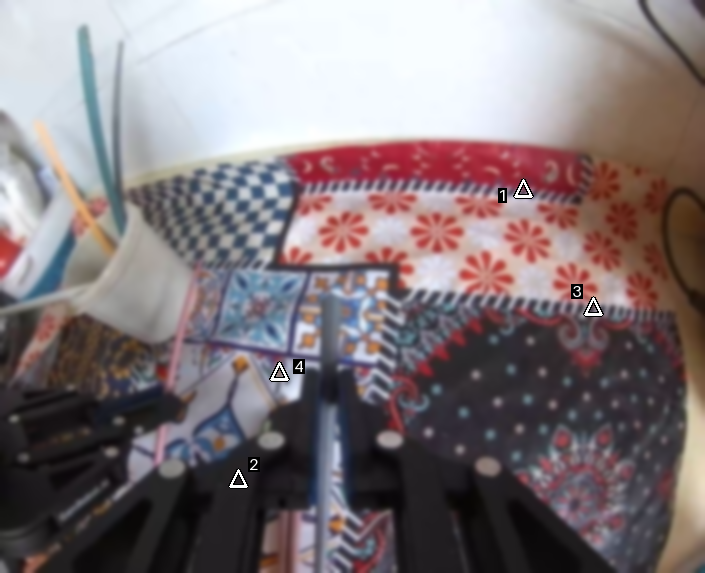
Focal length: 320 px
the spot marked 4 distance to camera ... 20.6 centimetres
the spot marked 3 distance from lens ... 18.3 centimetres
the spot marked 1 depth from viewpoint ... 22.8 centimetres
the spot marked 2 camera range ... 5.9 centimetres
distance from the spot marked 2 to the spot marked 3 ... 24.1 centimetres
